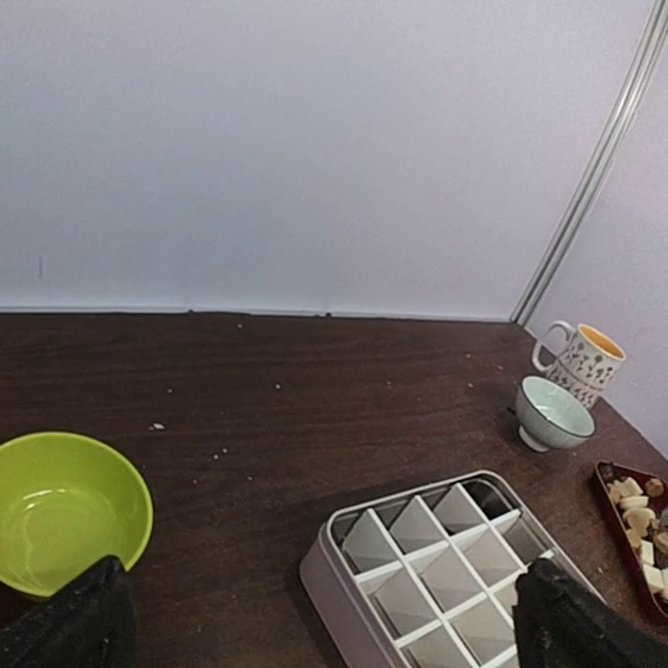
### Along the hand's own axes, what displacement gets it to the dark red tray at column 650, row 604, in millimeters?
320 mm right, then 281 mm down, then 141 mm forward

### Work out how far left or right the green bowl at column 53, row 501 is from the claw. (Unit: millimeters)
178 mm left

### Please estimate how far the green bowl lies ahead of the gripper tips along its pointing axis. (Unit: millimeters)
133 mm

